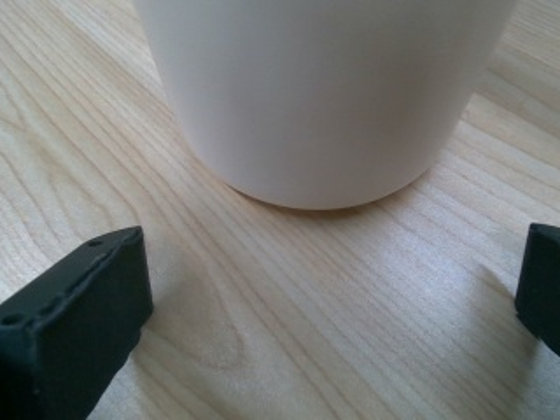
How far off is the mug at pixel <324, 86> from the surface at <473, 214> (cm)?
6.7 centimetres
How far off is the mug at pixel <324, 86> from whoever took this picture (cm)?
6.6 centimetres
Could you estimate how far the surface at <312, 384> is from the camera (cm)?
8.9 centimetres
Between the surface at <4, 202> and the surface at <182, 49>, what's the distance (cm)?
8.5 centimetres
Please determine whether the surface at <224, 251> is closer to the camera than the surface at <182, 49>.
No
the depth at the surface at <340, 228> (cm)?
10.6 centimetres
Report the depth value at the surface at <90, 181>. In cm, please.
11.6 centimetres
